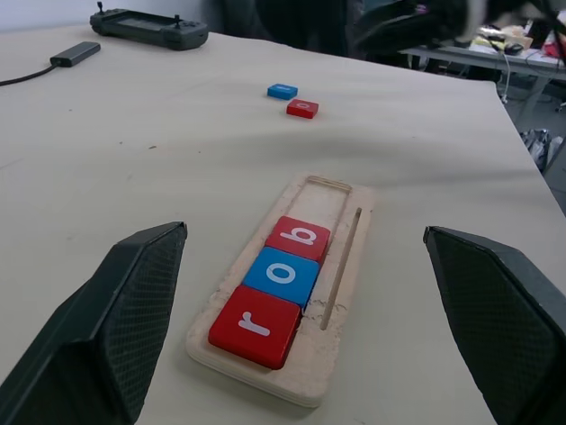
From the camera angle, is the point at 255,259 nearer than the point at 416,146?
Yes

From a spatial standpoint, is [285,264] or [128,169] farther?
[128,169]

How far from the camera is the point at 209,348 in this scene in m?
0.145

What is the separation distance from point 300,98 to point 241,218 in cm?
26.0

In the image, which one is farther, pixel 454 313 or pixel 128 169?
pixel 128 169

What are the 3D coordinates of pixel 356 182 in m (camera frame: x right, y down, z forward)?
(0.060, -0.024, 0.290)

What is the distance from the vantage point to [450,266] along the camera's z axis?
9.0cm

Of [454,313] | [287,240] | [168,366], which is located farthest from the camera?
[287,240]

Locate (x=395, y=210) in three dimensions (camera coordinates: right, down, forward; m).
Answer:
(0.084, -0.002, 0.264)

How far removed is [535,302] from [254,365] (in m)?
0.106

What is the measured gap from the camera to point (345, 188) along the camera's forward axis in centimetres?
26.7

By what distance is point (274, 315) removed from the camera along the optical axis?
0.506ft

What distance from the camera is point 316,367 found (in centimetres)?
14.2

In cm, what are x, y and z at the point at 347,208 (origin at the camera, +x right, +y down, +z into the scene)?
(4.4, -0.3, 24.4)

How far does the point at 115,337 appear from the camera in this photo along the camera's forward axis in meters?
0.060

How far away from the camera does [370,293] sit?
0.196 meters

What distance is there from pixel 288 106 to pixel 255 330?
301 mm

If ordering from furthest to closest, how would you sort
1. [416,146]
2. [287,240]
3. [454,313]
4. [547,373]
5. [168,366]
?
1. [416,146]
2. [287,240]
3. [168,366]
4. [454,313]
5. [547,373]

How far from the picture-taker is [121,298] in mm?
62

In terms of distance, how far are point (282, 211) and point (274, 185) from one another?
0.041 metres

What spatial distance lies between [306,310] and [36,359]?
0.124 metres

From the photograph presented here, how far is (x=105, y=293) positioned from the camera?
62 millimetres

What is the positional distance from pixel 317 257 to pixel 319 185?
9.4cm
